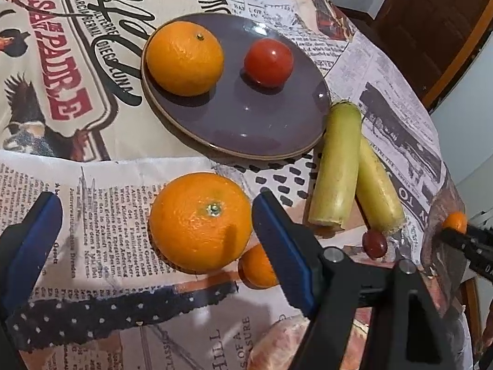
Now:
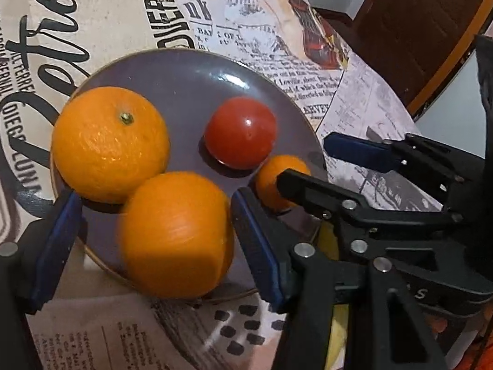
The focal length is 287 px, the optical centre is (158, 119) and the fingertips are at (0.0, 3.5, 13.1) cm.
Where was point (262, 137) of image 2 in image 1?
[283, 62]
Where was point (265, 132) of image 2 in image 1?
[287, 61]
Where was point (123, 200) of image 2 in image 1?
[195, 89]
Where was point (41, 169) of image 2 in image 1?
[132, 78]
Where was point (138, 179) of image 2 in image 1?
[208, 74]
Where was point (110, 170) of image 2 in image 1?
[191, 63]
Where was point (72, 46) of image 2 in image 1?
[141, 10]
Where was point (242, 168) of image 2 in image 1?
[271, 86]
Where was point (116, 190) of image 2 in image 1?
[194, 78]
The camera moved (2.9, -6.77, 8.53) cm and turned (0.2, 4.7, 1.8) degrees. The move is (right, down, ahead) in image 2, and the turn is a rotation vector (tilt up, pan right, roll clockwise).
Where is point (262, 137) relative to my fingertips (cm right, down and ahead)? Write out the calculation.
Same point in image 1: (283, 62)
Lens distortion: too large to triangulate
Depth by eye ~ 17.2 cm
Right of the camera ~ 6.5 cm
Down from the camera ~ 1.1 cm
From the fingertips = (right, down, depth) - fingertips = (6.5, 1.1, 17.2) - (0.0, 3.5, 13.1) = (6.5, -2.4, 4.1) cm
Between the fingers? no
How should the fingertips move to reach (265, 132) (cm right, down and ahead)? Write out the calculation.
Same point in image 1: (287, 61)
Lens distortion: too large to triangulate
Depth by eye ~ 17.3 cm
Right of the camera ~ 6.8 cm
Down from the camera ~ 0.9 cm
From the fingertips = (right, down, depth) - fingertips = (6.8, 0.9, 17.3) - (0.0, 3.5, 13.1) = (6.8, -2.6, 4.2) cm
Between the fingers? no
